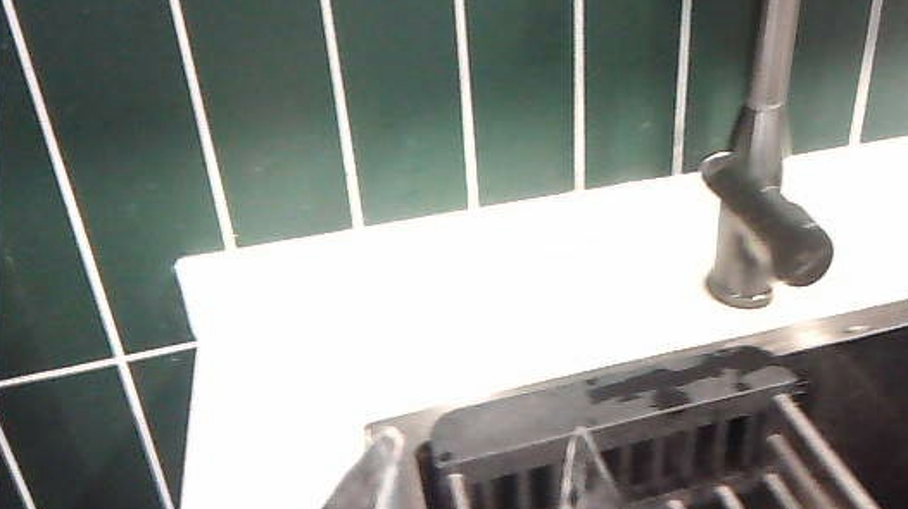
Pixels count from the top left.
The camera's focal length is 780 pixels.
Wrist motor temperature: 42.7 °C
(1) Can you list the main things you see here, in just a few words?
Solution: Tiled wall, counter, faucet, sink, rack
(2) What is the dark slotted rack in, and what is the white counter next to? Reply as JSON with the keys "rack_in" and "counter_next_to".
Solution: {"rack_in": "sink", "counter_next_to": "green tiled wall"}
(3) Work out how far left or right the faucet @ x=770, y=78 is from the claw. Use centimetres.
Solution: Right 13.0 cm.
(4) how far forward along the gripper's axis is the faucet @ x=770, y=78 relative to the finger tips
Use centimetres.
Solution: Around 36.4 cm.
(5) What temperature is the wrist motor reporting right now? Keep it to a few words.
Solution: 42.7 °C
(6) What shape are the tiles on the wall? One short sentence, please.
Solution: The tiles are tall, narrow rectangles.
